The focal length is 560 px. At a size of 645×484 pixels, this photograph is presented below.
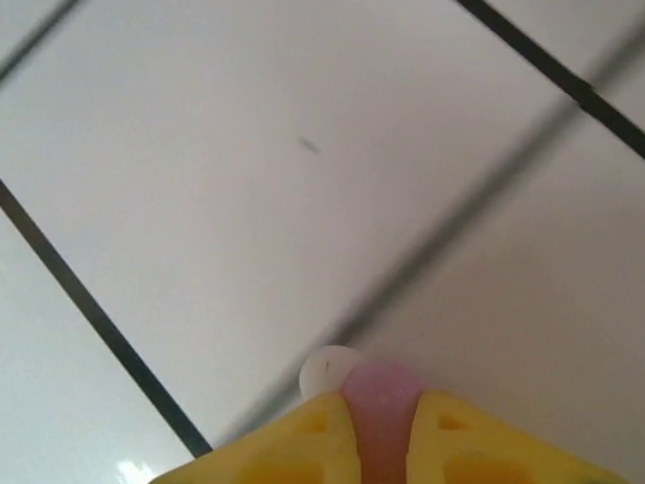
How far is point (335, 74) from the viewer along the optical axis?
114 mm

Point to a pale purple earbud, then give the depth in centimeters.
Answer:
[379, 389], 9.5 centimeters

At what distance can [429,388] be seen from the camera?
100mm

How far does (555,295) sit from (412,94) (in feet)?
0.155

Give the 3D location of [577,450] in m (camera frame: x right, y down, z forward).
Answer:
(0.044, 0.036, 0.094)

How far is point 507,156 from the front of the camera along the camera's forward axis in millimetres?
103

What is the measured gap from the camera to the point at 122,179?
0.124 metres

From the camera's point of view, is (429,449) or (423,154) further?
(423,154)

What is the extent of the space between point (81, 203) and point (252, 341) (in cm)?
5.0

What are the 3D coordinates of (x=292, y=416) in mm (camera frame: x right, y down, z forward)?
(-4, 26, 84)

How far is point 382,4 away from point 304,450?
8.7 centimetres

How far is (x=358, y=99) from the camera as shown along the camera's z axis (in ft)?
0.367

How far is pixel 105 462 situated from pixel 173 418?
17mm

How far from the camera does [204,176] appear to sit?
11.9cm

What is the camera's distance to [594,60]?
10.0 centimetres

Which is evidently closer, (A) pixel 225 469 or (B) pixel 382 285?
(A) pixel 225 469

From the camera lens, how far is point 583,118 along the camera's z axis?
3.93 inches

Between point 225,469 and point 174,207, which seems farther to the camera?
point 174,207
